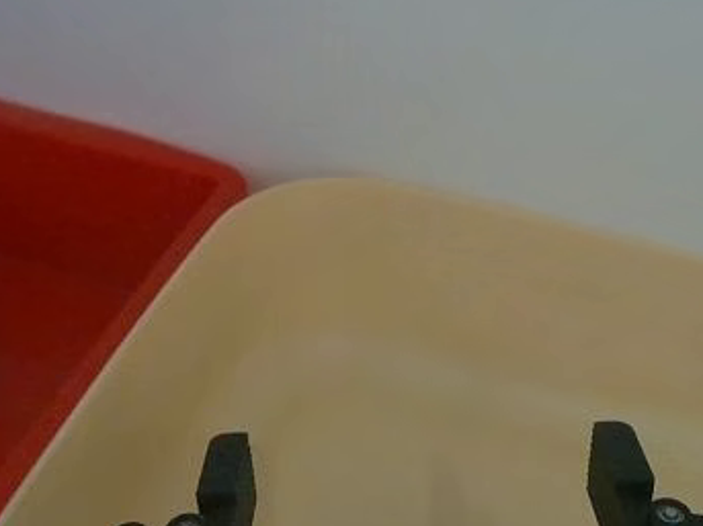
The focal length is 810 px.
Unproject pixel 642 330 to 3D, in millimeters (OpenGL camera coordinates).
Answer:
(106, -25, -289)

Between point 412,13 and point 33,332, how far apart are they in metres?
0.181

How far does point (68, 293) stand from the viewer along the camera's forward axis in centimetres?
32.2

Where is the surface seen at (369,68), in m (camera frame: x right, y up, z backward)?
(0.006, 0.067, -0.277)

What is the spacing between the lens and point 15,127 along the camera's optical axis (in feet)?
0.982

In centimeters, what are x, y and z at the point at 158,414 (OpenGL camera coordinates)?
(-5.6, -4.4, -23.6)

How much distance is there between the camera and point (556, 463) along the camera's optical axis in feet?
0.954

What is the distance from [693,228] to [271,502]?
17.1cm

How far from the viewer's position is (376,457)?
28.4 cm

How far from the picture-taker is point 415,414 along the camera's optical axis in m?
0.299

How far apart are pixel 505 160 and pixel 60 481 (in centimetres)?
17.7

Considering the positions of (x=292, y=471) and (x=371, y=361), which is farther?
(x=371, y=361)

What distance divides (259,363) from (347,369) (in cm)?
3.5

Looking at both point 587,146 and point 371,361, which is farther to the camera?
point 371,361

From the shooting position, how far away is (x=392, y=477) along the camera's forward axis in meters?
0.279

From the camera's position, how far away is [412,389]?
0.308m

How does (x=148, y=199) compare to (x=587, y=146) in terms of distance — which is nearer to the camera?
(x=587, y=146)

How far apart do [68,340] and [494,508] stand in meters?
0.167

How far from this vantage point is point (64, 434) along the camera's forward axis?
18.5cm

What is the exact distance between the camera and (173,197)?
11.69 inches

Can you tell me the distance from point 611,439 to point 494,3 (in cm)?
14.5
